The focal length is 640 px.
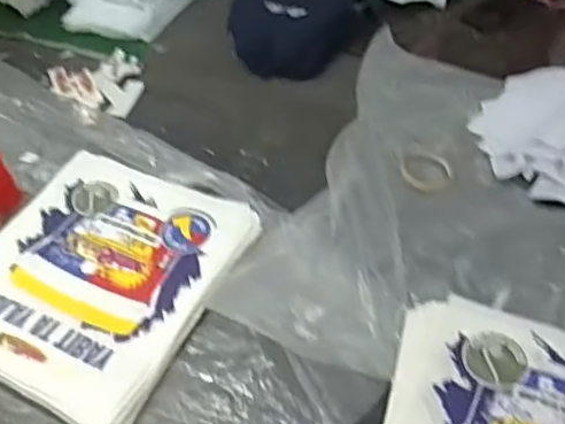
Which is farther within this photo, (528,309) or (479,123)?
(479,123)

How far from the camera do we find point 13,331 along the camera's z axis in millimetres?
826

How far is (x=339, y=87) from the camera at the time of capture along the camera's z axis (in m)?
1.210

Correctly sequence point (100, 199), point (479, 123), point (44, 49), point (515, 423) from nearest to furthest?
point (515, 423) → point (100, 199) → point (479, 123) → point (44, 49)

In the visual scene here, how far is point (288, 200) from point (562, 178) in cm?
42.8

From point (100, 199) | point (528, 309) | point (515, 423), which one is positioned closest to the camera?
point (515, 423)

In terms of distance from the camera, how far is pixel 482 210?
1.019 meters

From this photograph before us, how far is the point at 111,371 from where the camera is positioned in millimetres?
807

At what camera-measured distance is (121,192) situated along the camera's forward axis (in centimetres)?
103.0

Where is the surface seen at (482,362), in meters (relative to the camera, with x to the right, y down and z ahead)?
(0.239, 0.180, 0.814)

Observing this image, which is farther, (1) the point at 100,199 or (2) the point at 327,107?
(2) the point at 327,107

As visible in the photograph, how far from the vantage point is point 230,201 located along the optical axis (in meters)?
1.017

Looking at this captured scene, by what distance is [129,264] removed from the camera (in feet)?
3.064

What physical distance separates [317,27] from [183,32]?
0.991 ft

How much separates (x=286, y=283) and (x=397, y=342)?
0.166m

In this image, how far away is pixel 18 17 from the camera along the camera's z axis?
4.842 feet

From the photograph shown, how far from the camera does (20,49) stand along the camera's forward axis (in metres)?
1.362

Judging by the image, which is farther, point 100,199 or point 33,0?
point 33,0

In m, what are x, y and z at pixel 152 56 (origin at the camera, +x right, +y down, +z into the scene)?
(-0.275, -0.326, 1.305)

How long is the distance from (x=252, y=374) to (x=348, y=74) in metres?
0.642

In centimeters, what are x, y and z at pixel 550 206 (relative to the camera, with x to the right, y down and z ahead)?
(40.3, -1.2, 101.5)

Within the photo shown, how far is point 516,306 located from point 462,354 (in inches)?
4.97

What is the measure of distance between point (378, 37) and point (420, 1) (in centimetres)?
28.9
